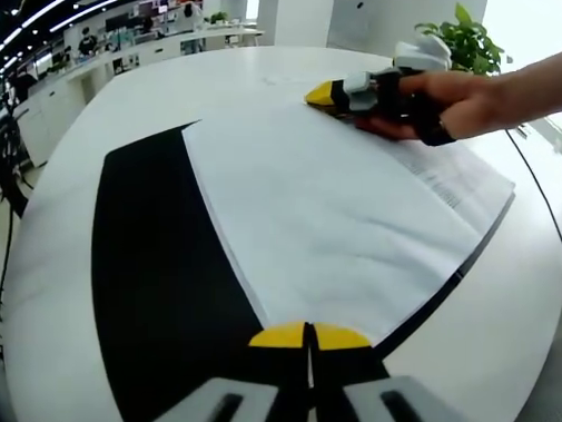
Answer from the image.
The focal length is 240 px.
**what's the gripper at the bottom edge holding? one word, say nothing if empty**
Nothing

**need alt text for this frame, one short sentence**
A wrist-camera view of a white table with papers on a black sheet and a hand with a yellow-tipped device reaching in.

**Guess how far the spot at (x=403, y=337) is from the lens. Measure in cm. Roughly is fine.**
Looks like 11 cm.

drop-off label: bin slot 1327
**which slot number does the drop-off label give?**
Slot 1327

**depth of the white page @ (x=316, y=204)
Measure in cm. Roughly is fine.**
About 18 cm from the camera.

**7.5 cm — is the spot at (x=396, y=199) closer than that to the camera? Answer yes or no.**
no

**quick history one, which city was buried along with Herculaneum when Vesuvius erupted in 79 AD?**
Pompeii

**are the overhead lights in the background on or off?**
They're on

